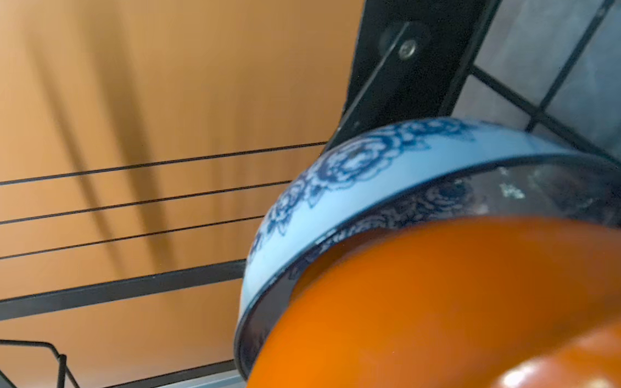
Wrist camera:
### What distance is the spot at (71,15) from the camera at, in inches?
6.9 in

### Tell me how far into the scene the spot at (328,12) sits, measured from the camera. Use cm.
23.2 cm

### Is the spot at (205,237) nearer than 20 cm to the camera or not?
No

